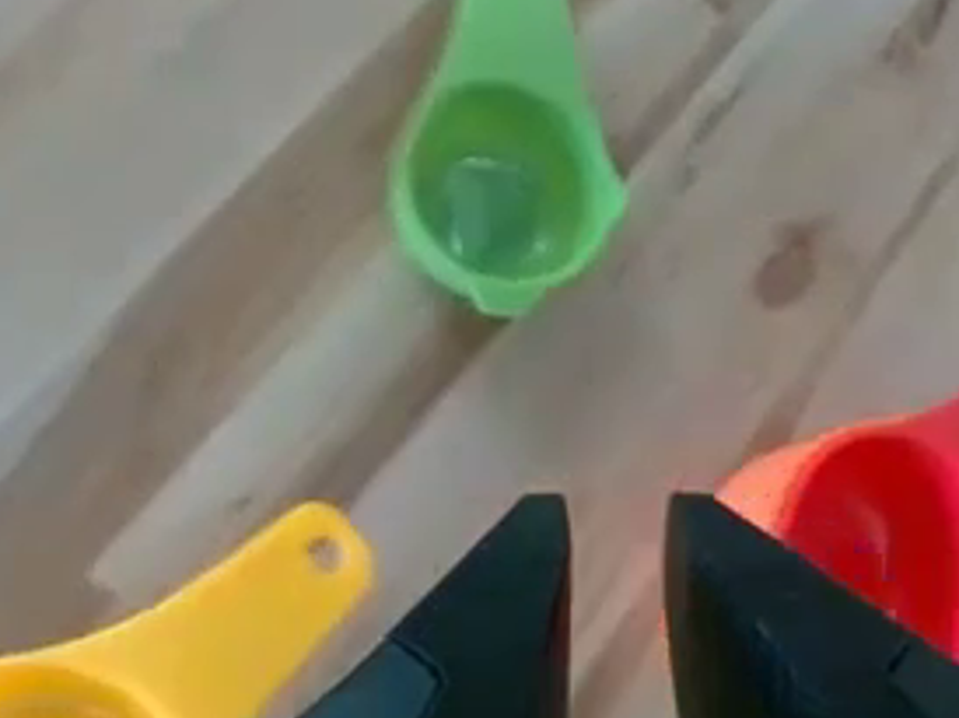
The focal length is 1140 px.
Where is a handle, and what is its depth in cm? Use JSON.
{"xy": [211, 653], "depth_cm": 27.9}
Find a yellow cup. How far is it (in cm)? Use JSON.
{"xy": [134, 698], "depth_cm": 27.0}
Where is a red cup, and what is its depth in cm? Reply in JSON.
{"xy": [894, 499], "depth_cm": 34.3}
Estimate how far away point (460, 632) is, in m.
0.07
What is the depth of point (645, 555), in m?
0.36
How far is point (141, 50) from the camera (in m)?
0.34
